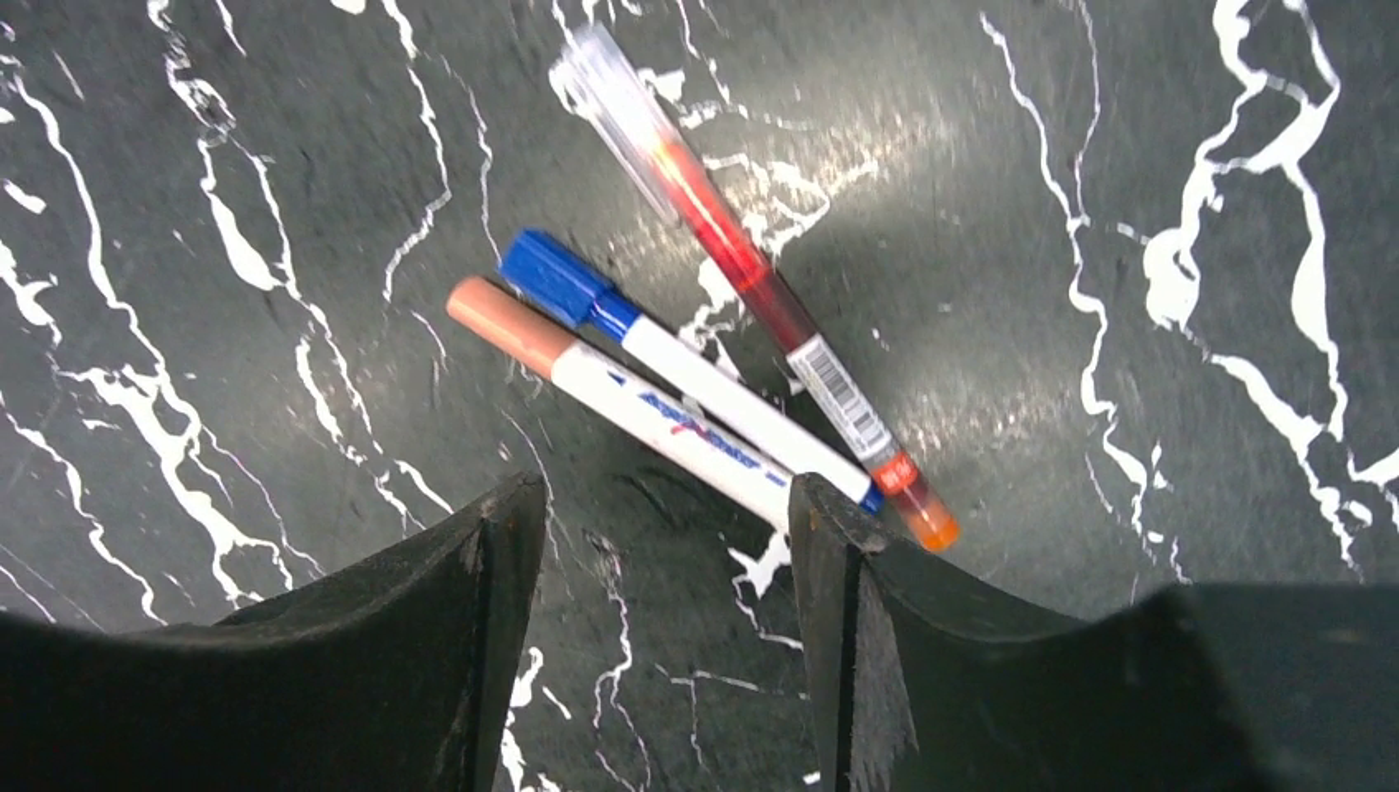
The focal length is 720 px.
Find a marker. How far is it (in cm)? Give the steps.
Position in the image: (726, 462)
Opposite edges: (612, 423), (640, 378)
Size in the image = √((640 − 612)² + (423 − 378)²) = 53 px
True size ≈ 1.3 cm
Depth = focal length × true size / size in the image = 720 × 1.3 / 53 = 17.7 cm
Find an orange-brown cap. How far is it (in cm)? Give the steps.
Position in the image: (502, 320)
Opposite edges: (456, 288), (558, 356)
Size in the image = √((558 − 456)² + (356 − 288)²) = 123 px
True size ≈ 3.0 cm
Depth = focal length × true size / size in the image = 720 × 3.0 / 123 = 17.6 cm
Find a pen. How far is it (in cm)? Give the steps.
Position in the image: (594, 75)
Opposite edges: (569, 42), (946, 545)
Size in the image = √((946 − 569)² + (545 − 42)²) = 629 px
True size ≈ 14.5 cm
Depth = focal length × true size / size in the image = 720 × 14.5 / 629 = 16.6 cm
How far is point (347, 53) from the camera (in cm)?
17.1
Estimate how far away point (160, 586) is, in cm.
21.2
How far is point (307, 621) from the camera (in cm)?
7.2
